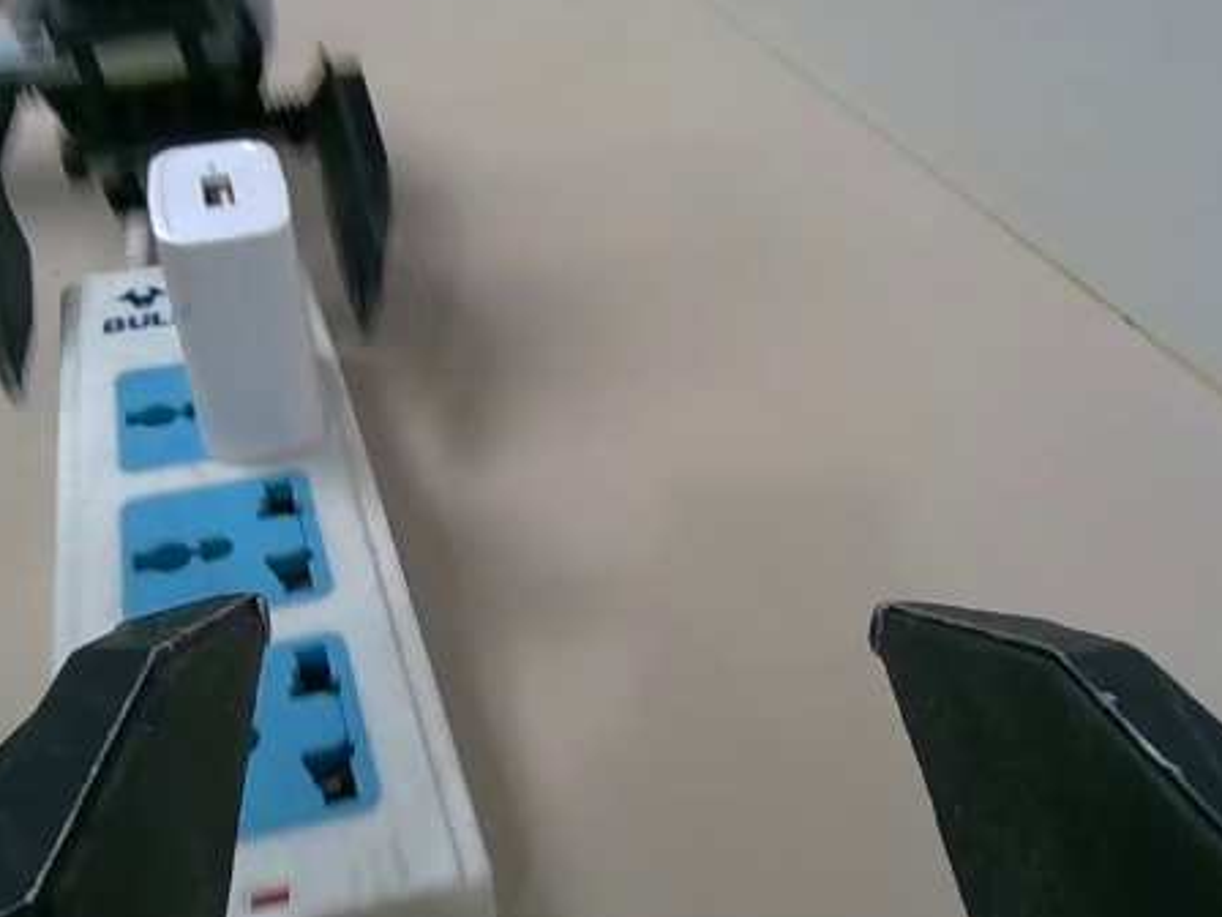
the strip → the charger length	6.9 centimetres
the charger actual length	5.8 centimetres
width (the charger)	2.4 centimetres
